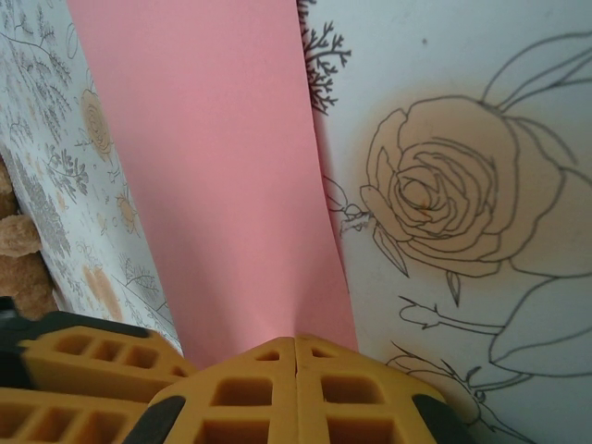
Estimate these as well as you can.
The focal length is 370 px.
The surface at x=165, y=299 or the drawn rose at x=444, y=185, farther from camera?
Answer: surface at x=165, y=299
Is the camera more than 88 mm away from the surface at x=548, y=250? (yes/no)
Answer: No
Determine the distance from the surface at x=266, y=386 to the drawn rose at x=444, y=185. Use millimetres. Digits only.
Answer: 51
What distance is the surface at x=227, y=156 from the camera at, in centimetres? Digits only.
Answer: 8.7
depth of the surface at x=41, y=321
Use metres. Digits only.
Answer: 0.131
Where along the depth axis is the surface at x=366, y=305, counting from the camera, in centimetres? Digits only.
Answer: 7.1
